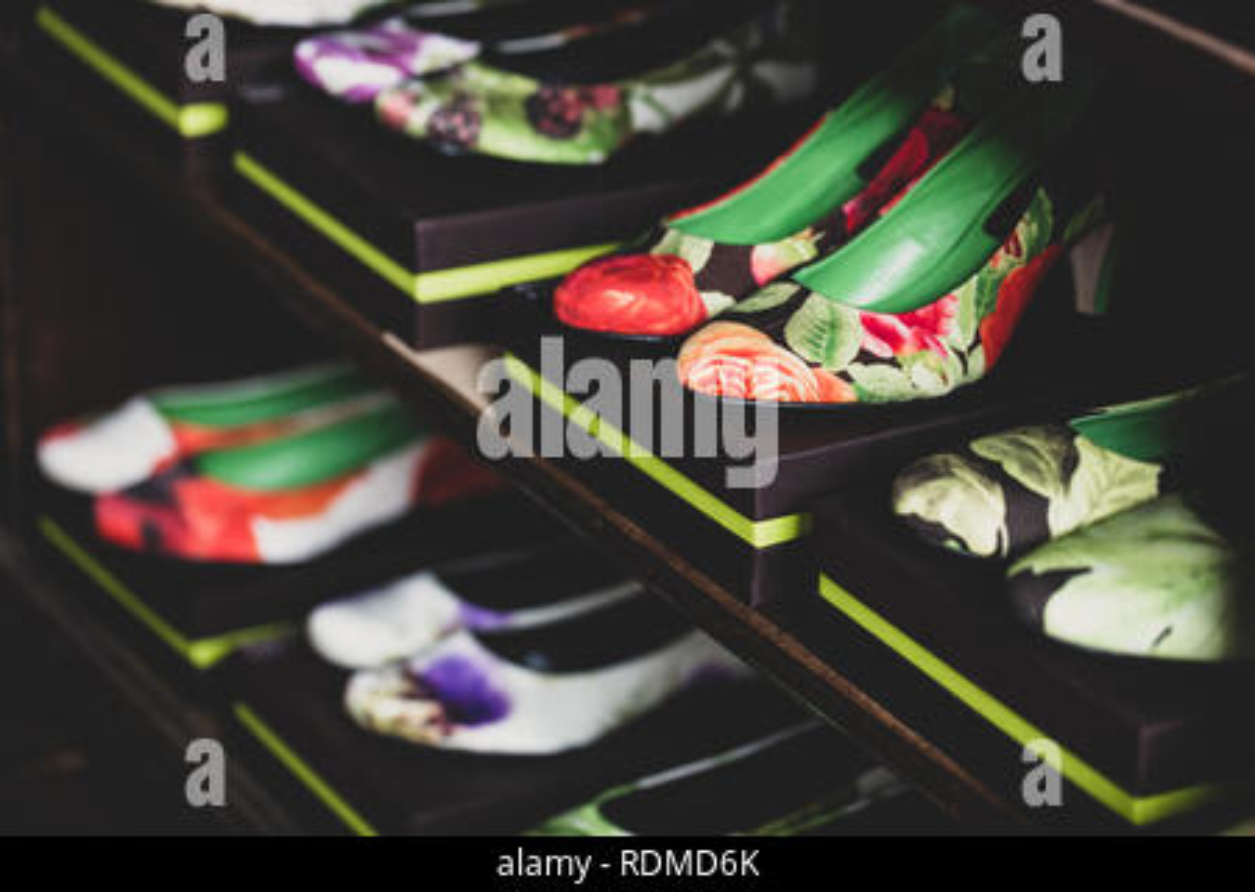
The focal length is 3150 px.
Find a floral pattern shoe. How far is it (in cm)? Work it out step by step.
Position in the image: (913, 280)
Edges: (723, 397), (1086, 96)
Size in the image = √((1086 − 723)² + (397 − 96)²) = 472 px
Real size ≈ 17.8 cm
Distance = focal length × real size ÷ size in the image = 3150 × 17.8 ÷ 472 = 118.8 cm
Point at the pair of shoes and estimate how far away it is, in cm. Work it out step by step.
Position in the image: (255, 466)
Edges: (48, 472), (489, 472)
Size in the image = 489 − 48 = 441 px
Real size ≈ 22.5 cm
Distance = focal length × real size ÷ size in the image = 3150 × 22.5 ÷ 441 = 160.7 cm
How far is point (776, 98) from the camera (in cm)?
140.2
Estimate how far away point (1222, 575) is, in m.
1.064
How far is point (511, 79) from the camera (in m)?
1.355
